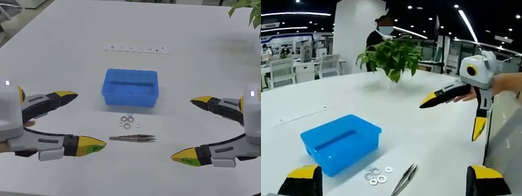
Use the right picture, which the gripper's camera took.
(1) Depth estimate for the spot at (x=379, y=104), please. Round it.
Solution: 62 centimeters
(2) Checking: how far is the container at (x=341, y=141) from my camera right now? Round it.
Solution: 34 centimeters
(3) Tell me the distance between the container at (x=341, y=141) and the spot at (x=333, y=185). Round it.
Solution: 14 centimeters
